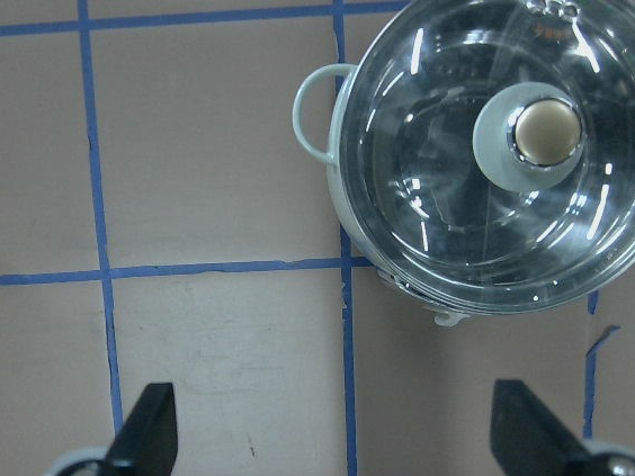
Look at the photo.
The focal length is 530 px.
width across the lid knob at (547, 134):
37 mm
